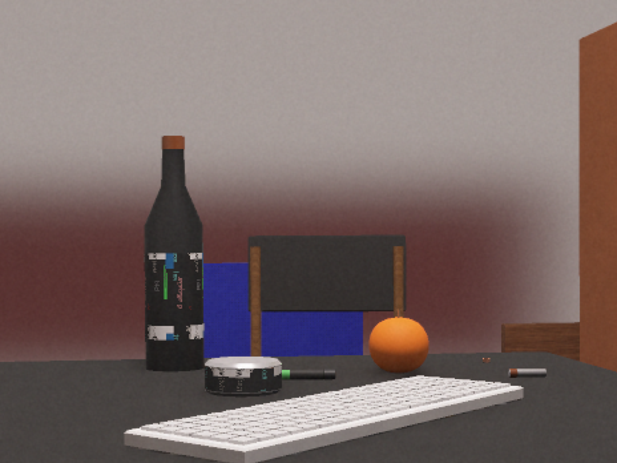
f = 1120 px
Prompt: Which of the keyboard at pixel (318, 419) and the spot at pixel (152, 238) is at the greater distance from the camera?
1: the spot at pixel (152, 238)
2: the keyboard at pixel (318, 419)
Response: 1

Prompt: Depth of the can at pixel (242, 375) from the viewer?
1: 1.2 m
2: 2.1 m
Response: 1

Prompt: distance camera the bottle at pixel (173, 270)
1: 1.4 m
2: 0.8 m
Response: 1

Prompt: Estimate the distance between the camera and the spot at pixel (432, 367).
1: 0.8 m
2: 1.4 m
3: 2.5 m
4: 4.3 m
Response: 2

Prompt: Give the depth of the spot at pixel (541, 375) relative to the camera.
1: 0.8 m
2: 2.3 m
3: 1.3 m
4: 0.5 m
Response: 3

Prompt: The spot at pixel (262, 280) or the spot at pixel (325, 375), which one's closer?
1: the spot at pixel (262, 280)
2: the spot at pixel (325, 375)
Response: 2

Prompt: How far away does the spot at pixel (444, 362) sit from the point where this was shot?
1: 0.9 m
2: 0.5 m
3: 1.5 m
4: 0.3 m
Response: 3

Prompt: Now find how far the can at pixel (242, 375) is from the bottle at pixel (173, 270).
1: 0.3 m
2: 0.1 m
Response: 1

